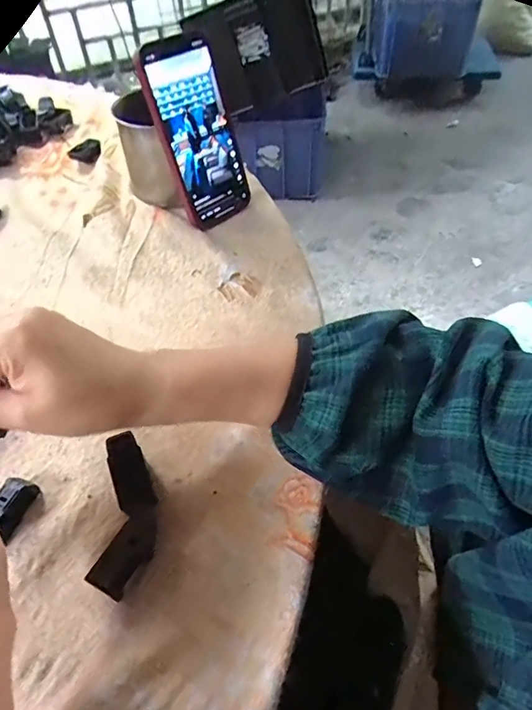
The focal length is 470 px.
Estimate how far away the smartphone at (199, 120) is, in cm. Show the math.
Edge pixels: (165, 37), (223, 220)
Actual span parallel to the image plane ~ 17.9 cm
Span in pixels = sqrt((223 - 165)**2 + (220 - 37)**2) = 192 px
Depth = focal length * actual span / span in pixels = 470 * 17.9 / 192 = 43.8 cm
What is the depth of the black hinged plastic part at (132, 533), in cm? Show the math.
Edge pixels: (134, 435), (109, 597)
Actual span parallel to the image plane ~ 9.9 cm
Span in pixels = sqrt((134 - 109)**2 + (597 - 435)**2) = 164 px
Depth = focal length * actual span / span in pixels = 470 * 9.9 / 164 = 28.4 cm
